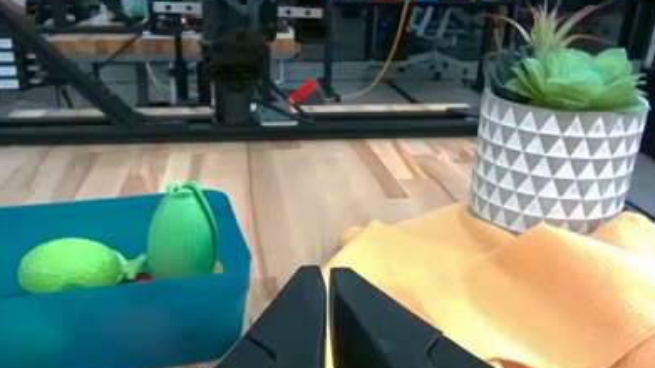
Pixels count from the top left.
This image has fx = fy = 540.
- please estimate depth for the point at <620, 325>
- 0.336m
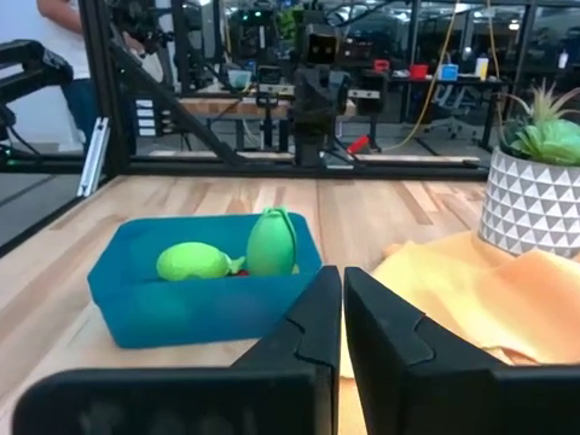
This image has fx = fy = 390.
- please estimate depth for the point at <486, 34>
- 3.998m
